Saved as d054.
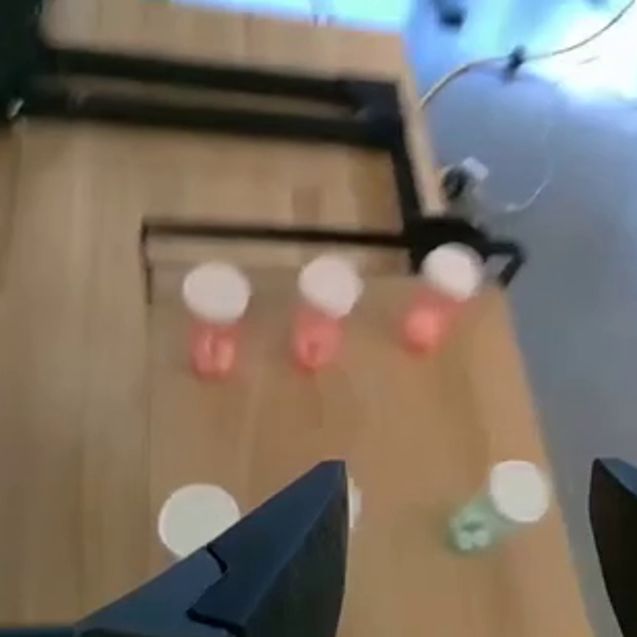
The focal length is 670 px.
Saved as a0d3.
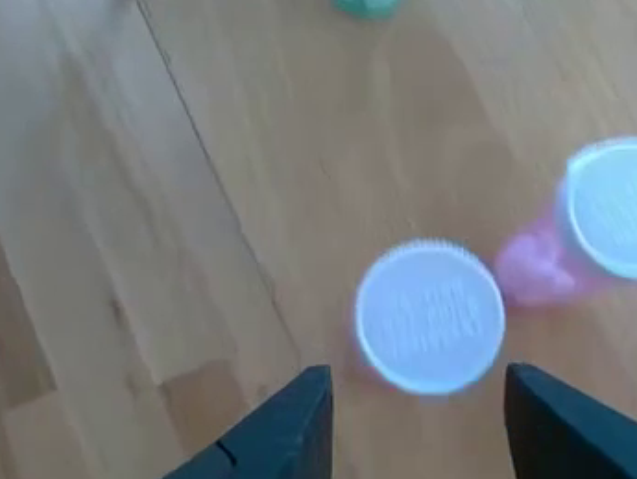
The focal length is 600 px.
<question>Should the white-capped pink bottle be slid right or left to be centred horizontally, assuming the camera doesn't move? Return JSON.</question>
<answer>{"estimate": "left"}</answer>
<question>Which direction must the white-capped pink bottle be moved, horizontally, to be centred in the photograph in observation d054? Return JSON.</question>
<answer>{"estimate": "left"}</answer>
